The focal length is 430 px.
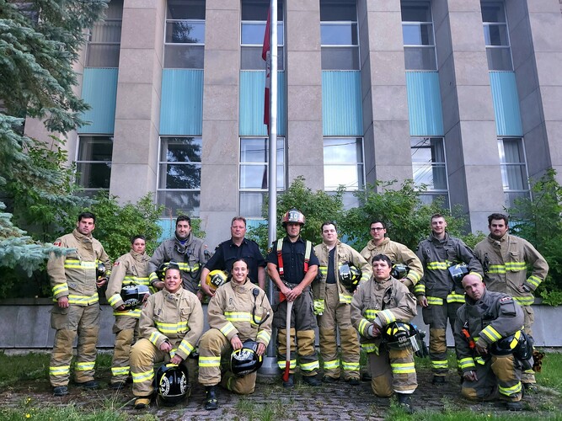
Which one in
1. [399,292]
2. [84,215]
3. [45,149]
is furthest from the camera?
[45,149]

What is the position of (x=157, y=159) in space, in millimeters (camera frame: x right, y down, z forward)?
(-3991, -1654, 13945)

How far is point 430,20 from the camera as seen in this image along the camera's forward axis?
51.2ft

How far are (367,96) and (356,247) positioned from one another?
6409 millimetres

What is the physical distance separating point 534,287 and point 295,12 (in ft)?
38.6

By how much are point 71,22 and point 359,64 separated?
9570 mm

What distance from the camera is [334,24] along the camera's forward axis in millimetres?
15406

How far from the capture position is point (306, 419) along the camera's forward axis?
4.41m

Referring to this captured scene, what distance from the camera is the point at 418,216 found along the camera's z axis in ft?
31.4

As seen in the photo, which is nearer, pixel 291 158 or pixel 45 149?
pixel 45 149

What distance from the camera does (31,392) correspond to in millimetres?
5652

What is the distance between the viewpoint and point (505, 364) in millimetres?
4980

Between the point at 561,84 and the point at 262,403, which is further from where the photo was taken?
the point at 561,84

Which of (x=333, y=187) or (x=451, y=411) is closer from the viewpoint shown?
(x=451, y=411)

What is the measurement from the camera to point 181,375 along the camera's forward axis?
16.5 ft

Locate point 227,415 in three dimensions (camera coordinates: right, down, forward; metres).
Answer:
(-0.56, 2.16, 4.53)

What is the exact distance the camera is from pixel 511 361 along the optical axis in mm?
4988

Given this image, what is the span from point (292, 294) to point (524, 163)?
11.7 m

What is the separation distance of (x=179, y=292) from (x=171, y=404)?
132cm

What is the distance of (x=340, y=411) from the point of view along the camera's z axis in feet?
15.5

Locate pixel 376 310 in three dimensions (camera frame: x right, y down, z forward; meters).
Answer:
(1.20, 1.26, 5.41)

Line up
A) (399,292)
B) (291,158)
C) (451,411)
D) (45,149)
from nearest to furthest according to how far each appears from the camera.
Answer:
(451,411)
(399,292)
(45,149)
(291,158)

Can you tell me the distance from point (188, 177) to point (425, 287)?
30.5 feet
